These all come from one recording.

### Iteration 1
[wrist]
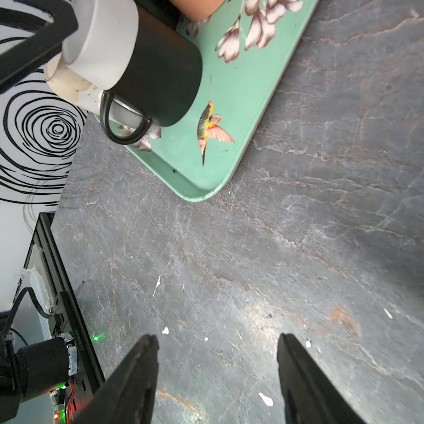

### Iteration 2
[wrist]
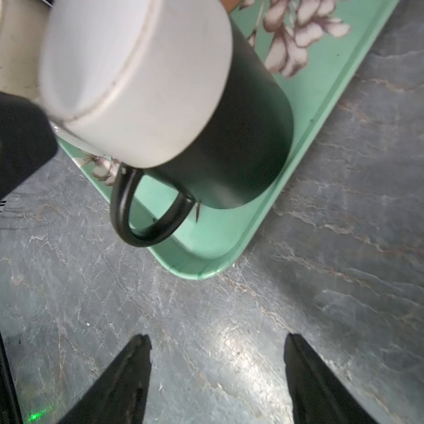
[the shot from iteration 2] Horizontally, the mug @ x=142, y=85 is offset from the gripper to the left.
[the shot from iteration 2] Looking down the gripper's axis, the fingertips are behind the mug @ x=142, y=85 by 1.4 centimetres.
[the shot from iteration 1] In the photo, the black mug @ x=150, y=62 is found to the left of the gripper.
